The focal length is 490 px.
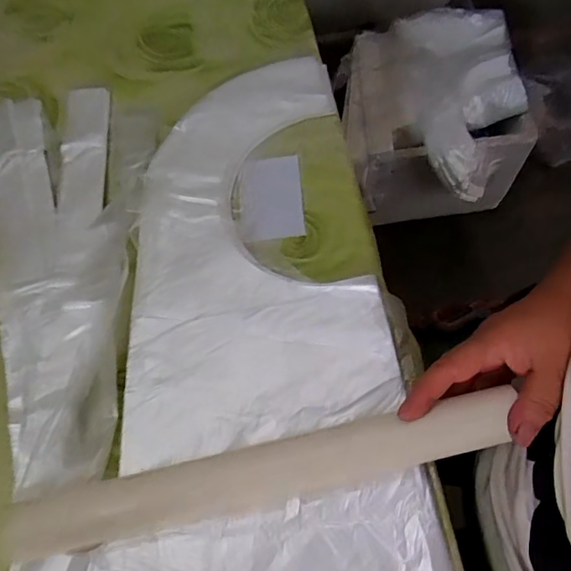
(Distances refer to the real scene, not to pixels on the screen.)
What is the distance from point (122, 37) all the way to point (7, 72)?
126 millimetres

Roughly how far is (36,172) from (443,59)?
79.2 cm

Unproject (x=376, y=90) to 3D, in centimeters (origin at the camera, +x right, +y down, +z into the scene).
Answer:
(18.3, -38.2, 95.7)

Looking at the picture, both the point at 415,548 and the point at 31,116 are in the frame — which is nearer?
the point at 415,548

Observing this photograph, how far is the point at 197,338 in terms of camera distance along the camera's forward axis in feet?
1.352

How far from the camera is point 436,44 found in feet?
3.171

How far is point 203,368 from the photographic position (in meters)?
0.402

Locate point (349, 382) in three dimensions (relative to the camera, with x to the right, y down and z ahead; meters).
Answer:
(0.052, 0.078, 0.385)

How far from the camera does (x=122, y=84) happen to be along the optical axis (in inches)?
21.24

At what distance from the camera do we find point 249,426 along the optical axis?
15.00 inches

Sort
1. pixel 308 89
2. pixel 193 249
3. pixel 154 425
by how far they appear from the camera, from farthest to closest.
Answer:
pixel 308 89, pixel 193 249, pixel 154 425

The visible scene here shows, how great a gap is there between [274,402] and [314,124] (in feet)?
0.906

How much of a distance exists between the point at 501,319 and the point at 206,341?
0.233 meters

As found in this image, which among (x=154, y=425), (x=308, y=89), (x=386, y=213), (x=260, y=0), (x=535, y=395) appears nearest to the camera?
(x=535, y=395)

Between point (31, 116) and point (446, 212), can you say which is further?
point (446, 212)

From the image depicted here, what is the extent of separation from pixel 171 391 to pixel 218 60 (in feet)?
1.168

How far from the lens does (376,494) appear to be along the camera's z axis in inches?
13.82

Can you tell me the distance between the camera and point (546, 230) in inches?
46.76

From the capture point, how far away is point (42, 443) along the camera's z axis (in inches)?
15.04

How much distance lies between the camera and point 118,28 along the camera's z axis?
579mm

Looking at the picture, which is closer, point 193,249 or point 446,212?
point 193,249

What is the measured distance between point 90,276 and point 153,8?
341mm

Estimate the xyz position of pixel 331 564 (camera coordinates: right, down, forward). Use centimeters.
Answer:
(3.4, 20.0, 34.2)
